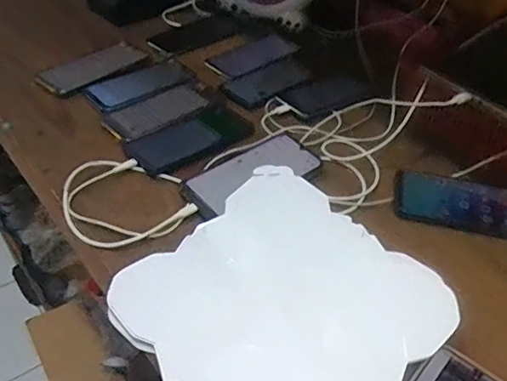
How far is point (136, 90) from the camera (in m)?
0.771
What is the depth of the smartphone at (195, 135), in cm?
68.3
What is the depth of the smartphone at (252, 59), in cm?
86.1
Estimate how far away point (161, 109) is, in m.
0.717
